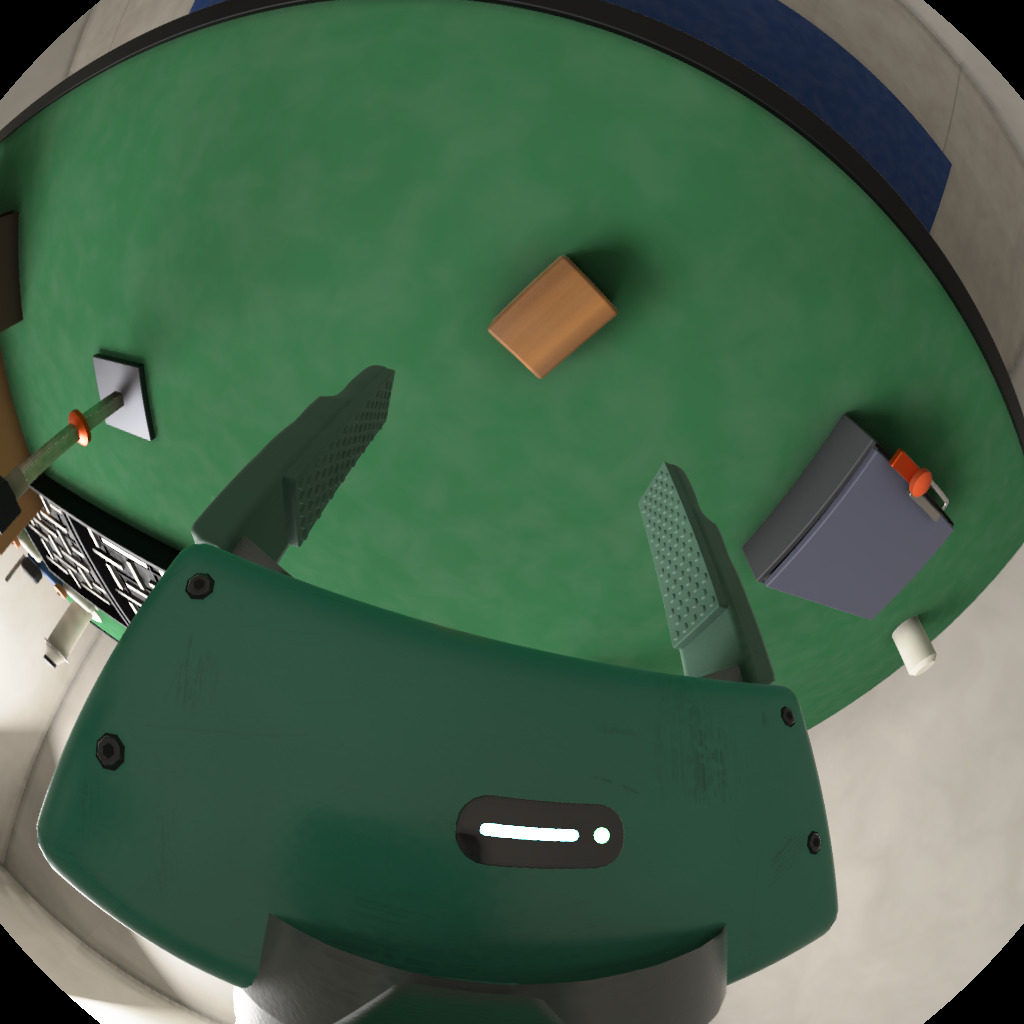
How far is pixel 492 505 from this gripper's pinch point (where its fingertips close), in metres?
0.224

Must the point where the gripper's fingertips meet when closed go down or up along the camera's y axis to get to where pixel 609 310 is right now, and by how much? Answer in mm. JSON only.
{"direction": "up", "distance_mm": 98}

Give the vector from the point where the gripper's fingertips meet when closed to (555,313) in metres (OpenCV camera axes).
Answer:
(0.021, -0.096, 0.079)

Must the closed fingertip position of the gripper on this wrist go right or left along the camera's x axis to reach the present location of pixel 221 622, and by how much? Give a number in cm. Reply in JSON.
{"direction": "left", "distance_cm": 4.0}

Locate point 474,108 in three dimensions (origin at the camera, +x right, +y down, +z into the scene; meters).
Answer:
(-0.024, -0.261, 0.160)

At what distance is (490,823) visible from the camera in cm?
3.1

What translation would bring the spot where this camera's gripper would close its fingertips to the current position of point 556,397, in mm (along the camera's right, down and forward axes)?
(29, -61, 151)

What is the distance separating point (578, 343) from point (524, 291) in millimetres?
48

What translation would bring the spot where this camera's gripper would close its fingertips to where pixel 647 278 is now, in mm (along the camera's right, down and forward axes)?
(88, -134, 85)

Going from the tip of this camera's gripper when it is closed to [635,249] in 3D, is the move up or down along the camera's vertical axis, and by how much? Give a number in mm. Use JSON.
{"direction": "up", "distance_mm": 150}

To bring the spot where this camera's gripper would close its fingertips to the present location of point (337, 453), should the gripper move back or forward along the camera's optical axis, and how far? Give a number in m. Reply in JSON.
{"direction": "back", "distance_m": 0.045}

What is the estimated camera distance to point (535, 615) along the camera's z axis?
0.467 metres

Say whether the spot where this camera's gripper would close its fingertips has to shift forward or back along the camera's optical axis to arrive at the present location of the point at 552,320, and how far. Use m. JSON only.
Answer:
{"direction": "forward", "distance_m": 0.082}

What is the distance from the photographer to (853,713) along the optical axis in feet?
3.996

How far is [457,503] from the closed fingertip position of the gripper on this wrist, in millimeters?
232

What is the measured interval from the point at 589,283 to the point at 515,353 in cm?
6.6

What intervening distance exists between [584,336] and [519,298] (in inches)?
1.86

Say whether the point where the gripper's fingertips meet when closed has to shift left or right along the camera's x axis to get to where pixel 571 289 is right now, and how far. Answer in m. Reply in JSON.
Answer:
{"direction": "right", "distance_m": 0.031}

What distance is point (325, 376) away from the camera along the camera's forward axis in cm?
29.3

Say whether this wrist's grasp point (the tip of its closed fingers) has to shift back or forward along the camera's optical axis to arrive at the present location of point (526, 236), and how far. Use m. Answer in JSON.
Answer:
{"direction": "forward", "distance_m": 0.076}
